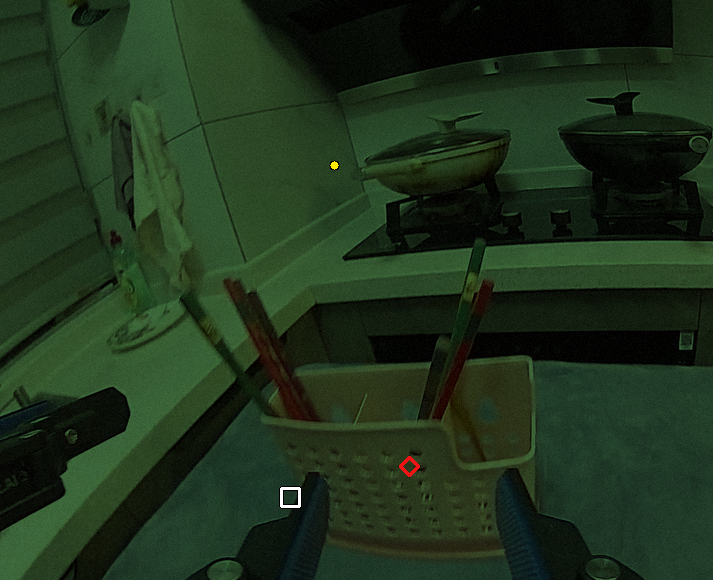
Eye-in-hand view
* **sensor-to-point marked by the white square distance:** 16.3 inches
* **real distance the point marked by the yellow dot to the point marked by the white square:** 38.4 inches
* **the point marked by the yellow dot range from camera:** 48.1 inches
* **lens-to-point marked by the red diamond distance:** 10.6 inches
